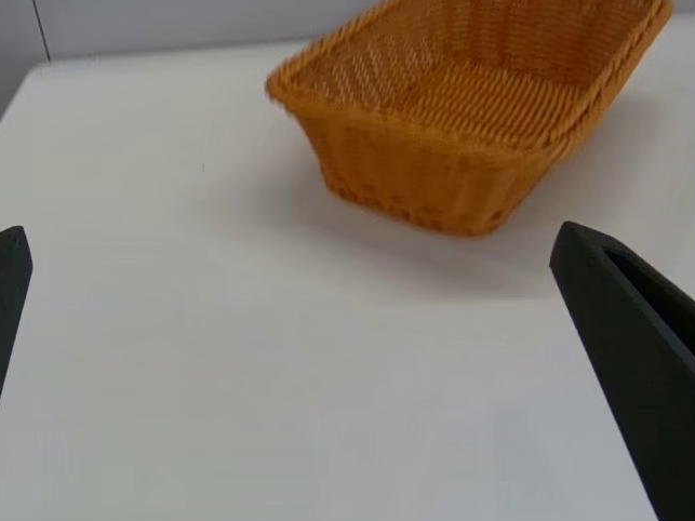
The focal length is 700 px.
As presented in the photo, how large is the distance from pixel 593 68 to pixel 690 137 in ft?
0.30

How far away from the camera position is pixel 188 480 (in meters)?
0.32

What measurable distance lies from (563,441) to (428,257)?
0.495 ft

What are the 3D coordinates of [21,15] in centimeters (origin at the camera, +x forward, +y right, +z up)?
(67.9, -33.4, 25.2)

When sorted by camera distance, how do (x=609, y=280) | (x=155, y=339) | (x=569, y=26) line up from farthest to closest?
(x=569, y=26) → (x=155, y=339) → (x=609, y=280)

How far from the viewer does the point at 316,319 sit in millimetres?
413

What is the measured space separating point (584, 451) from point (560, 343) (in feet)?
0.24

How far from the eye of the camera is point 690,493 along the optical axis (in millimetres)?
92

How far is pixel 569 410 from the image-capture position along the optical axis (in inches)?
14.44

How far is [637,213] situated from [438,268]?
0.495 ft

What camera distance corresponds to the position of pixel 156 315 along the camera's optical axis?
1.343ft

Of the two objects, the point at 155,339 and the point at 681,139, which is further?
the point at 681,139

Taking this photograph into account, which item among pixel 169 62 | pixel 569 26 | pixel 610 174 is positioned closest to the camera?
pixel 610 174

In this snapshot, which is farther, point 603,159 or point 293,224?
point 603,159

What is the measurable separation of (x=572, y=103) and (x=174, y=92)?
34.8 centimetres

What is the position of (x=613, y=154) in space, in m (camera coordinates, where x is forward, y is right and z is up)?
(0.564, 0.199, 0.081)

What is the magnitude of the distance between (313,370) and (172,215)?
180mm

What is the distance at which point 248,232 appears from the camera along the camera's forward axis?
477 mm

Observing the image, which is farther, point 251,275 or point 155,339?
point 251,275

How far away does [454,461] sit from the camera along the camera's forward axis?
1.112ft

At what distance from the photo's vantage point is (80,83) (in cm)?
65.9

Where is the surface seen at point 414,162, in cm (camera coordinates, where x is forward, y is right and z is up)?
(43.4, 3.9, 5.9)

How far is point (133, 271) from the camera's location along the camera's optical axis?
0.44 metres
